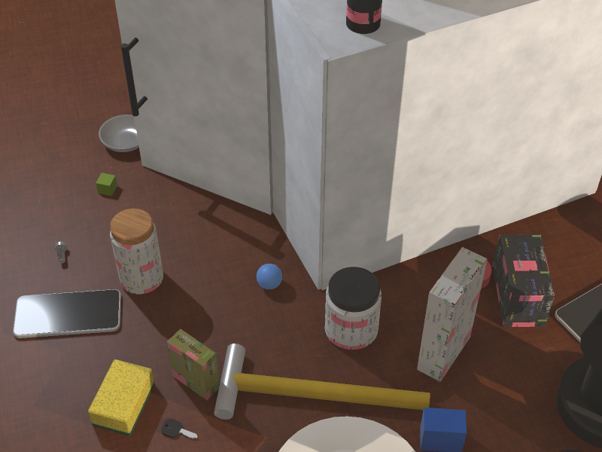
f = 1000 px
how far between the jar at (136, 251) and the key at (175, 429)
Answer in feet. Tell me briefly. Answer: Straight line: 0.9 feet.
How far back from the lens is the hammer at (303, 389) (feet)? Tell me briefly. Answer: Estimated at 4.6 feet.
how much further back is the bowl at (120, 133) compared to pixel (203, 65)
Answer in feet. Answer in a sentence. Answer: The bowl at (120, 133) is farther by 1.0 feet.
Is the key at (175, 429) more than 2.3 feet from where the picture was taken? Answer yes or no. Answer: yes
